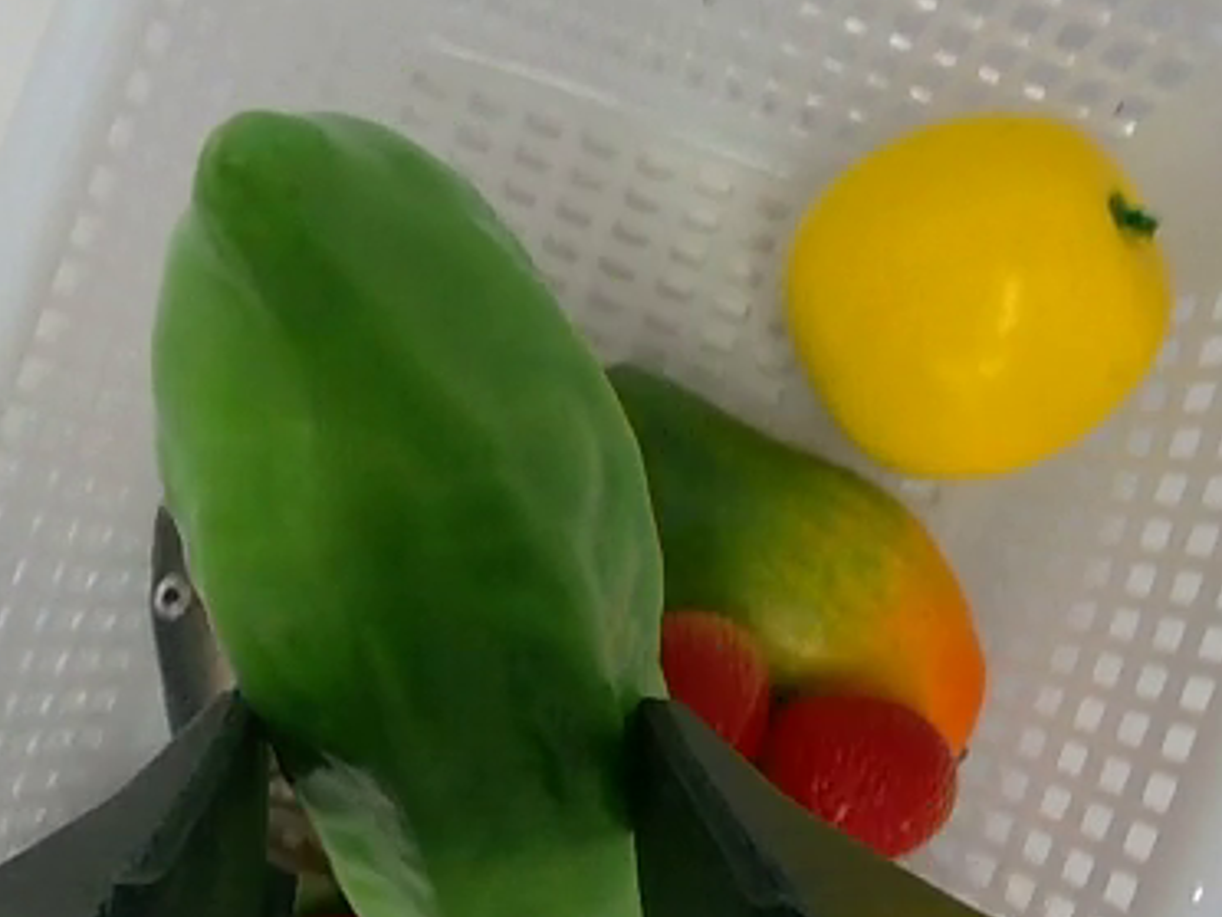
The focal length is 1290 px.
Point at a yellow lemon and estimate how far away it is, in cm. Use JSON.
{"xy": [973, 274], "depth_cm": 26.5}
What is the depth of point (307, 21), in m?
0.298
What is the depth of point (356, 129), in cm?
12.0
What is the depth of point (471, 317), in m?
0.121
